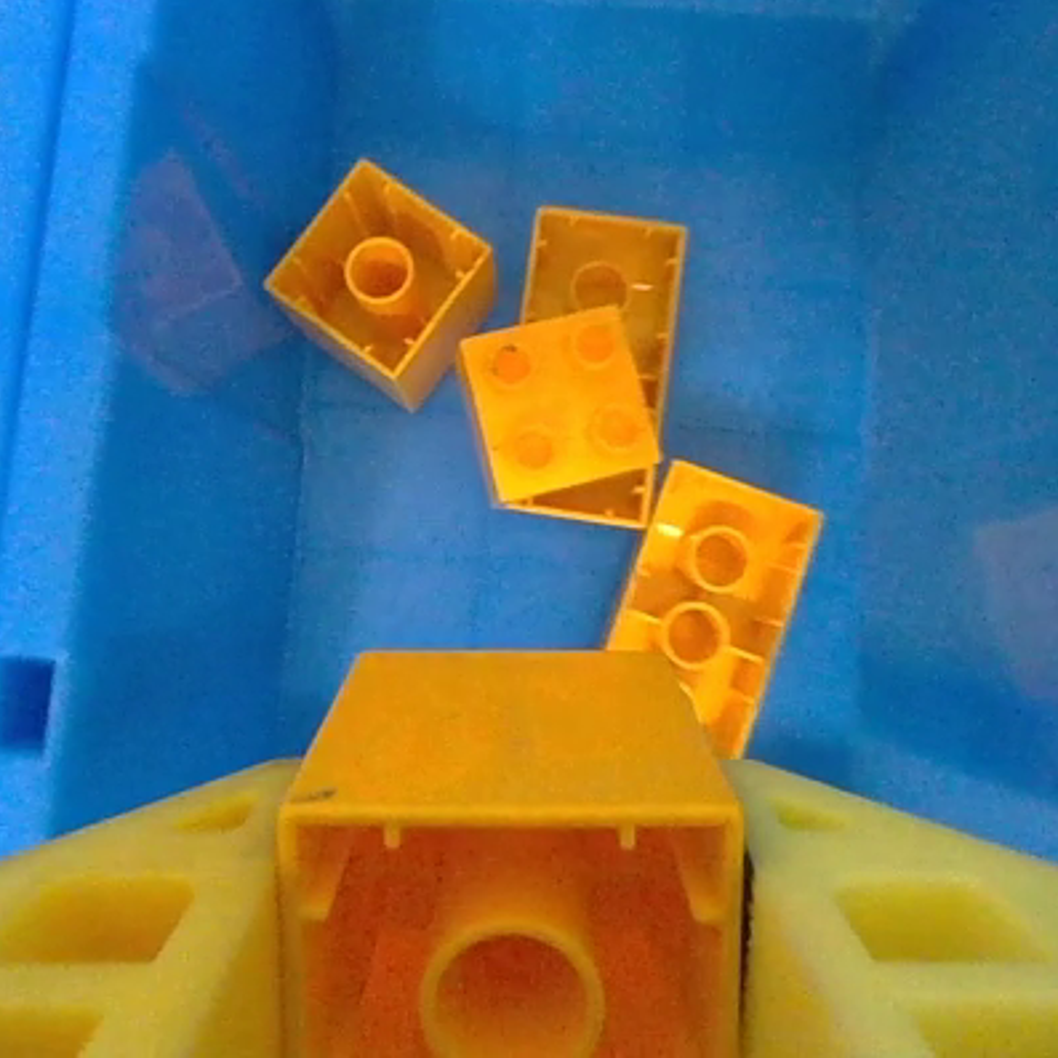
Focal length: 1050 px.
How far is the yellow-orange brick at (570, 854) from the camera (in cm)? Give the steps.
Actual size: about 3.1 cm
Endpoints: (278, 854), (742, 854)
Size in pixels = 742 - 278 = 464 px
Depth = focal length * actual size / size in pixels = 1050 * 3.1 / 464 = 7.0 cm
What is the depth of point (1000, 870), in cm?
6.9
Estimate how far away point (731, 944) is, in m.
0.070
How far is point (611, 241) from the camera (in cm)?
22.0
